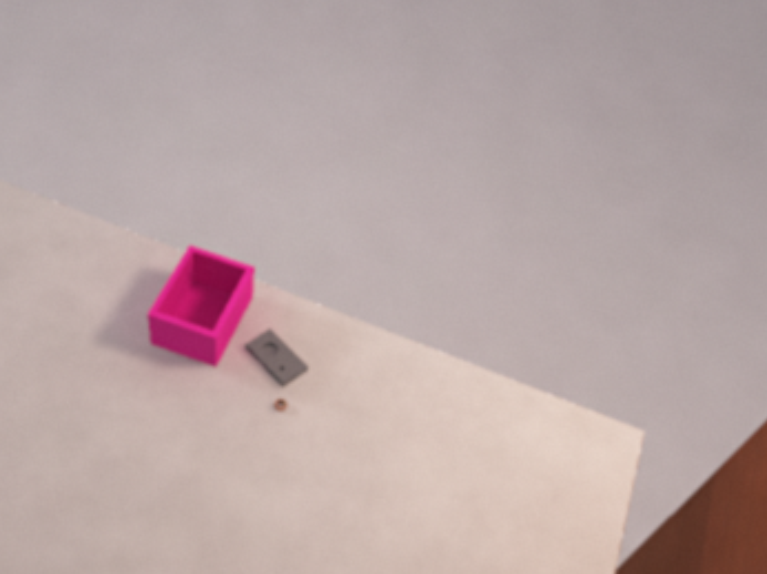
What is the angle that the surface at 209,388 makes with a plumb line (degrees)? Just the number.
90

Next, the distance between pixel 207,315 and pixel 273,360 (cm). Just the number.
10.3

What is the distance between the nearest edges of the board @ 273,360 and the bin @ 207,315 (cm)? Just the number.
2.0

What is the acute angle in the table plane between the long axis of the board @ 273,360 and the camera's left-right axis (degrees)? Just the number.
46

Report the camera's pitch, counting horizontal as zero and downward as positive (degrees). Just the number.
51

